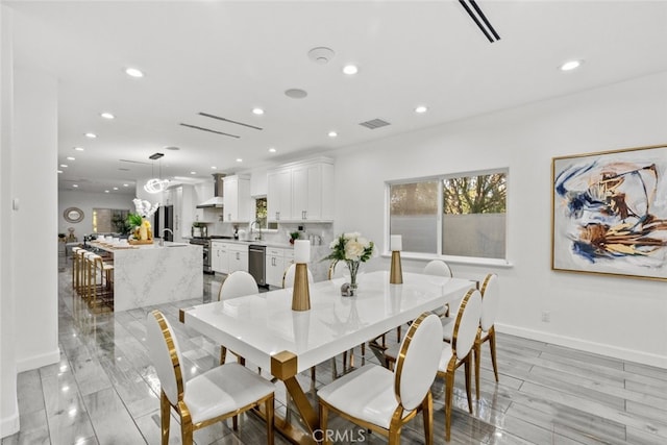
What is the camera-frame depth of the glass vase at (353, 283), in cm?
240.6
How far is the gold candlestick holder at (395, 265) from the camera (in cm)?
279.5
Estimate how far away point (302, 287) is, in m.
1.960
